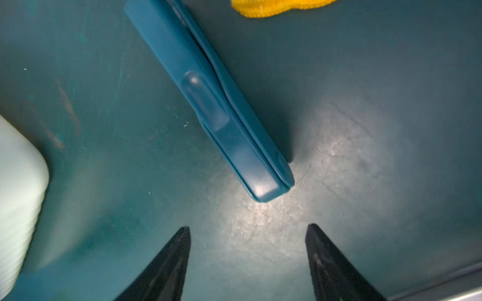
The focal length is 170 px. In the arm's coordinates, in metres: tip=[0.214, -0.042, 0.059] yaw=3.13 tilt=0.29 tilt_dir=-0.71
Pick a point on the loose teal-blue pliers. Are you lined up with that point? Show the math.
Loose teal-blue pliers: pixel (214, 111)
Spot straight below the gripper: (259, 193)
Offset right in the picture ≈ -0.025 m
Offset up in the picture ≈ 0.066 m
Picture right, in the arm's axes = (cos(yaw), sin(yaw)) = (cos(3.13), sin(3.13)) = (-1.000, 0.012)
Picture up, in the arm's axes = (-sin(yaw), cos(yaw)) = (-0.012, -1.000)
Move = offset right × picture right + offset up × picture up = -0.025 × (-1.000, 0.012) + 0.066 × (-0.012, -1.000) = (0.024, -0.066) m
Goal = tip + move = (0.214, -0.042) + (0.024, -0.066) = (0.238, -0.108) m
Length of the move = √(0.024² + (-0.066)²) = 0.070 m
Lined up (within 0.02 m)? 0.070 ≥ 0.02, so no
